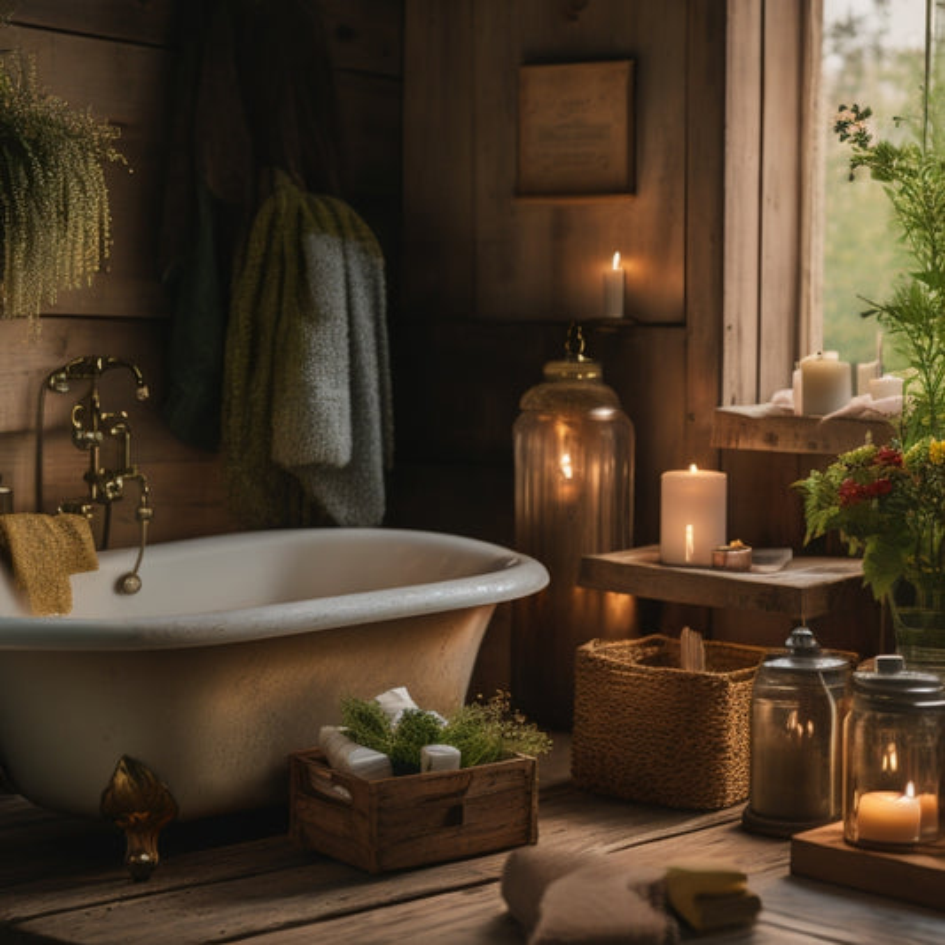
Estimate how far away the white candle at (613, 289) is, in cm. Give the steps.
Edge pixels: (615, 251), (614, 320)
Actual size ≈ 16.0 cm
Size in pixels = √((615 − 614)² + (320 − 251)²) = 69 px
Focal length ≈ 1600 px
Depth = focal length × actual size ÷ size in pixels = 1600 × 16.0 ÷ 69 = 371.0 cm
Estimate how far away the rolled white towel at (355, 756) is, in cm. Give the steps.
Edge pixels: (319, 731), (390, 776)
Actual size ≈ 14.5 cm
Size in pixels = √((390 − 319)² + (776 − 731)²) = 84 px
Depth = focal length × actual size ÷ size in pixels = 1600 × 14.5 ÷ 84 = 276.2 cm
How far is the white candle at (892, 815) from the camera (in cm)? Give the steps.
Edge pixels: (856, 815), (938, 815)
Actual size ≈ 13.3 cm
Size in pixels = 938 − 856 = 82 px
Depth = focal length × actual size ÷ size in pixels = 1600 × 13.3 ÷ 82 = 259.5 cm
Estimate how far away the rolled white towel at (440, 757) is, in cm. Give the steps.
Edge pixels: (420, 758), (461, 758)
Actual size ≈ 7.0 cm
Size in pixels = 461 − 420 = 41 px
Depth = focal length × actual size ÷ size in pixels = 1600 × 7.0 ÷ 41 = 273.2 cm
